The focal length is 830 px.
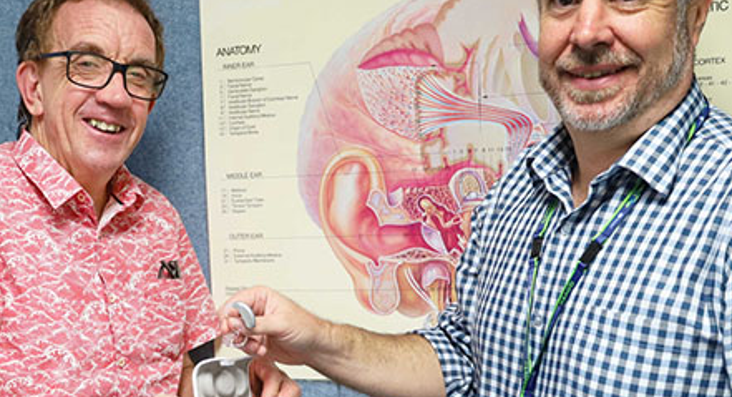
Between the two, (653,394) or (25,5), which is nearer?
(653,394)

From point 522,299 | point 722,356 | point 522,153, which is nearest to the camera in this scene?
point 722,356

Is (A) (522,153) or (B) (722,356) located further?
(A) (522,153)

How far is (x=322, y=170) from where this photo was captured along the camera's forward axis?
4.77 ft

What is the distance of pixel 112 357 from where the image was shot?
47.2 inches

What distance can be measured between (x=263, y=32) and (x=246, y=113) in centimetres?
15

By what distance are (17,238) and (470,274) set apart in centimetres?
68

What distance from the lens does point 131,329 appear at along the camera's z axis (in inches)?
48.4

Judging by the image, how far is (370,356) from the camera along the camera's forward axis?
125cm

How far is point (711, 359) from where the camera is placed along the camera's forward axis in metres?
0.95

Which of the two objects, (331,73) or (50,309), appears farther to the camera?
(331,73)

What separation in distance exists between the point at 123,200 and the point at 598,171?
714 mm

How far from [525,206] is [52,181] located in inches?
27.2

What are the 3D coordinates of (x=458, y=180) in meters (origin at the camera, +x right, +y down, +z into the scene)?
(0.15, -0.03, 1.41)

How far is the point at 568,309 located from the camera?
1.06 meters

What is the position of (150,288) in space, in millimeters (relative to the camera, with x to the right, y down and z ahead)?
(-343, 143, 1285)

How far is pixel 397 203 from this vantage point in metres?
1.43

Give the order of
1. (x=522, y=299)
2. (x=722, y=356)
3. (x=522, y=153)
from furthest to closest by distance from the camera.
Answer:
(x=522, y=153), (x=522, y=299), (x=722, y=356)

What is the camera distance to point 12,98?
1.56 m

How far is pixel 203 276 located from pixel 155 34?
44 centimetres

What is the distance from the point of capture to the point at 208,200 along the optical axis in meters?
1.50

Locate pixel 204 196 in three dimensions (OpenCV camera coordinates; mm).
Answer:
(-298, -3, 1503)

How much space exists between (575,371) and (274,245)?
615mm
